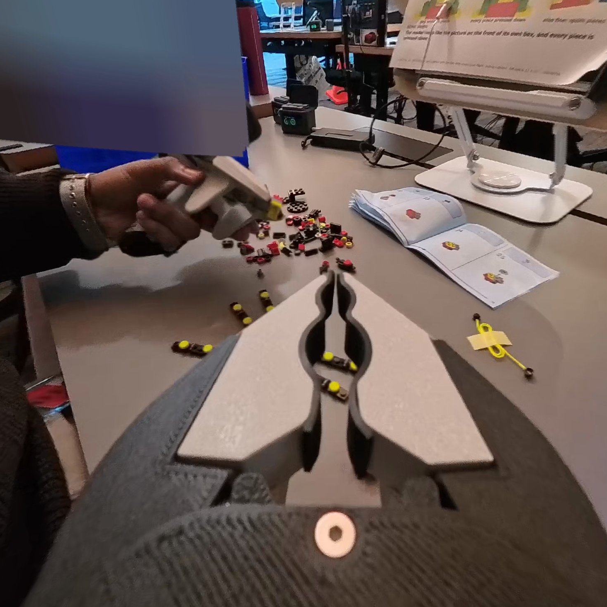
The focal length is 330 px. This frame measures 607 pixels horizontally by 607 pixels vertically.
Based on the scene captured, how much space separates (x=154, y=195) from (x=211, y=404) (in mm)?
318

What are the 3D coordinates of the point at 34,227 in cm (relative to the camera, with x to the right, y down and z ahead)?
(-24.4, -7.0, 33.6)

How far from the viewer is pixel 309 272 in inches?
14.99

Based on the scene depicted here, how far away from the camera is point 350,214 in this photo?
472mm

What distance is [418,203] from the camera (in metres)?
0.43

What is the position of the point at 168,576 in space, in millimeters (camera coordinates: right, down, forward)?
(-18, 37, 48)

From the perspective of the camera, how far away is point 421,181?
1.737ft

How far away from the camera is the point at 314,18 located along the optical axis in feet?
8.96

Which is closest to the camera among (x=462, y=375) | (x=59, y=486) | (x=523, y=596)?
(x=523, y=596)

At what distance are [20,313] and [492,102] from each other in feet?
4.84

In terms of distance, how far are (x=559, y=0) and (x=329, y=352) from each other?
1.392ft

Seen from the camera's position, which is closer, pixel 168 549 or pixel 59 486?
pixel 168 549

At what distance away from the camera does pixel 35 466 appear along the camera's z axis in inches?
9.58

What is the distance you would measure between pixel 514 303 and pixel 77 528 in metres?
0.35

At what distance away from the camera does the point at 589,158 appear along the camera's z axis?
1837mm

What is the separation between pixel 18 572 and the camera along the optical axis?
195 millimetres

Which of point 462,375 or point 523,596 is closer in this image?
point 523,596

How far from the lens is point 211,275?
395mm

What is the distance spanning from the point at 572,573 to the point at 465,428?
0.085 ft

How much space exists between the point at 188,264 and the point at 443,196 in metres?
0.34

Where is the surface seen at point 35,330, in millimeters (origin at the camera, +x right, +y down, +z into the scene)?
(-540, 55, 745)

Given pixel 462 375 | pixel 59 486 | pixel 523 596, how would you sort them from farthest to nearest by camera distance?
pixel 59 486, pixel 462 375, pixel 523 596
